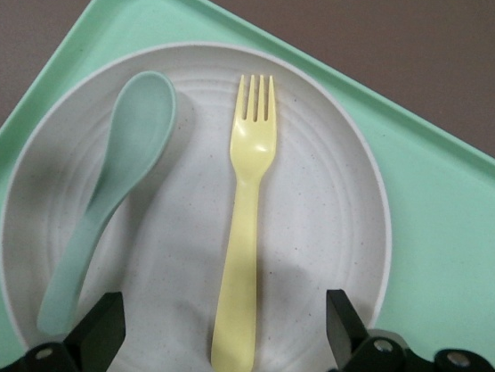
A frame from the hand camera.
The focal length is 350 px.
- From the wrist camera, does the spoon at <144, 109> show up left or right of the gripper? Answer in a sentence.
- With the gripper as reference, the spoon at <144, 109> sits to the left.
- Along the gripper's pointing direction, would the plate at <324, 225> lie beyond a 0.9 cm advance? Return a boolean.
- True
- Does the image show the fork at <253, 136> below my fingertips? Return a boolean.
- False.
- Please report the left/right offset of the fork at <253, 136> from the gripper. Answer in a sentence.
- The lateral shift required before the jaws line up with the fork at <253, 136> is 1.3 cm right.
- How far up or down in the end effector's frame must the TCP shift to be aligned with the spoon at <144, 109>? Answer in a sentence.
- The up/down offset of the spoon at <144, 109> from the tool axis, in the gripper's frame, is 9.1 cm up.
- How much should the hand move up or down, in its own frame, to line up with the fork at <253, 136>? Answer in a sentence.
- The gripper's vertical error to the fork at <253, 136>, expressed in its own frame, is 7.7 cm up.
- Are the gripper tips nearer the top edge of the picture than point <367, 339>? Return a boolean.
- True.
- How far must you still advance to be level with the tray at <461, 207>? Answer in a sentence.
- The axial distance from the jaws to the tray at <461, 207> is 2.4 cm.
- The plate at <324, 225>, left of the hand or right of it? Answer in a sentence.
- In this image, the plate at <324, 225> sits on the gripper's right.
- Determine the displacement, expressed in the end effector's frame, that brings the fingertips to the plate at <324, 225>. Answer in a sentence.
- In the gripper's frame, the offset from the fingertips to the plate at <324, 225> is 5.1 cm right, 3.0 cm up and 2.1 cm forward.
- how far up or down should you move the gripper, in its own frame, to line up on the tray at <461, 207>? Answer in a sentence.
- The up/down move of the end effector in its own frame that lines it up with the tray at <461, 207> is 3.9 cm up.
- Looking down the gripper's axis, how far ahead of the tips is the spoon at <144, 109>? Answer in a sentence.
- Along where the gripper points, the separation between its tips and the spoon at <144, 109> is 3.2 cm.
